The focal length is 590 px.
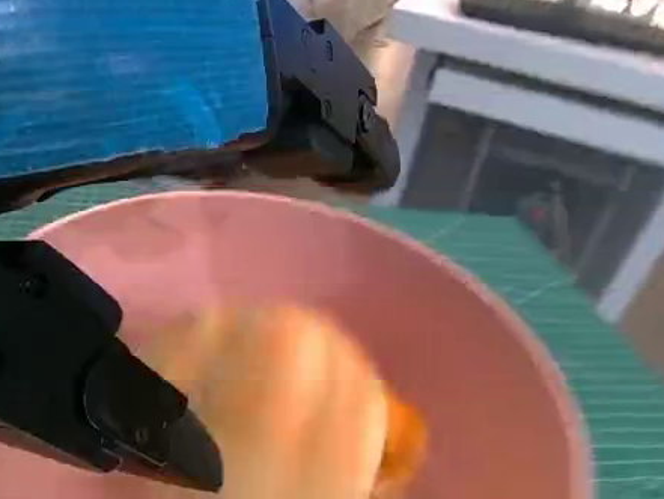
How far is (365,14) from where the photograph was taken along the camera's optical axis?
128.13 inches

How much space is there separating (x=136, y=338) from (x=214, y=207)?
0.066 meters

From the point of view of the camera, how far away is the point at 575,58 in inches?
35.69

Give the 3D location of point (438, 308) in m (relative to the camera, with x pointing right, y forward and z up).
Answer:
(0.044, 0.255, -0.025)

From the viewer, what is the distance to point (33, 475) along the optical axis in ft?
0.532

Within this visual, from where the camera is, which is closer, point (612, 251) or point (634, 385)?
point (634, 385)

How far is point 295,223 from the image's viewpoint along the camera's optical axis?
0.270 m

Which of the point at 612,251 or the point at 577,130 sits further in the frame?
the point at 612,251

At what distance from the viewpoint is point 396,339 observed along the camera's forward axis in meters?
0.270

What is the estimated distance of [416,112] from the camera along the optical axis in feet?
3.762

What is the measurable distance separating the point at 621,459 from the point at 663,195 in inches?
40.28

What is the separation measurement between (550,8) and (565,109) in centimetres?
22.8

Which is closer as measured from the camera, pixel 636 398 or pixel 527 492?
pixel 527 492

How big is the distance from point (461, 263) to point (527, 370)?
224 millimetres

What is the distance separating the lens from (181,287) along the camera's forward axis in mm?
261

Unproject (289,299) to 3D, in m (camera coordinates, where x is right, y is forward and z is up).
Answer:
(-0.020, 0.280, -0.023)

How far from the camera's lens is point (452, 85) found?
3.204ft

